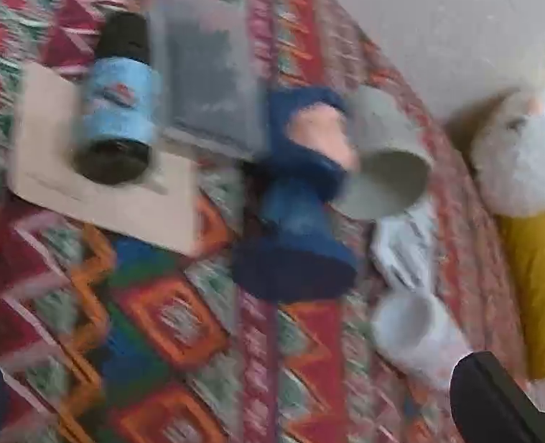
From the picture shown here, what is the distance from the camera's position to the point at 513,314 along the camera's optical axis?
0.643 metres

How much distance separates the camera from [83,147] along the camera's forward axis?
15.3cm

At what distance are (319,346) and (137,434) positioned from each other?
0.115 meters

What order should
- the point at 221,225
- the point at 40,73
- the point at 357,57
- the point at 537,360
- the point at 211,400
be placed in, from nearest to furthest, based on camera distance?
the point at 40,73, the point at 211,400, the point at 221,225, the point at 357,57, the point at 537,360

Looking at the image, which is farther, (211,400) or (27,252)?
(211,400)

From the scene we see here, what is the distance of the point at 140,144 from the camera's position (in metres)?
0.156

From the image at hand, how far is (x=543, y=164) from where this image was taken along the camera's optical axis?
612 millimetres

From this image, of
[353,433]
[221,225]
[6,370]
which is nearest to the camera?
[6,370]

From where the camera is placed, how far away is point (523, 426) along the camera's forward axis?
73mm

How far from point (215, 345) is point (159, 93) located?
9.3 centimetres

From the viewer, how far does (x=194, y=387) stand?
0.583 ft

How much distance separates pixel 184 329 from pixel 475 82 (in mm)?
571

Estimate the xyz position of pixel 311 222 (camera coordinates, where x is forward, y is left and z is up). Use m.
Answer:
(0.203, -0.015, -0.001)

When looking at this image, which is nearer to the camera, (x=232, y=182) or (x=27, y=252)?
(x=27, y=252)

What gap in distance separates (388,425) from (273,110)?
18.7 centimetres

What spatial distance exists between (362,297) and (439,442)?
139 millimetres

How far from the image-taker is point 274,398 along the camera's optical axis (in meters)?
0.211

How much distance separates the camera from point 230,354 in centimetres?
19.7

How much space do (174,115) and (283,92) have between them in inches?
2.56

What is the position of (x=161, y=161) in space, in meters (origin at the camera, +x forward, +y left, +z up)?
(0.191, 0.041, 0.022)

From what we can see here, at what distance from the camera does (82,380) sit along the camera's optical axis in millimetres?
143

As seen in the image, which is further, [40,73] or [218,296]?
[218,296]

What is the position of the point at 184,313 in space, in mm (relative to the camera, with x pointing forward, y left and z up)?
(185, 31, -33)
